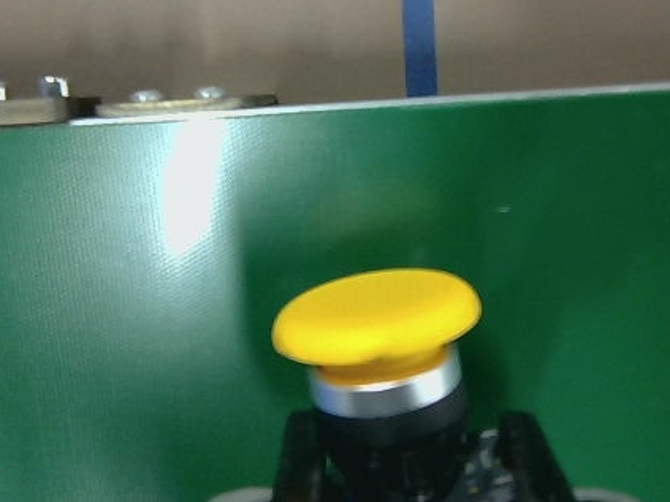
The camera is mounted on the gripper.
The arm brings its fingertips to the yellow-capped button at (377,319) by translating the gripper 10 mm left, 35 mm up and 14 mm back.
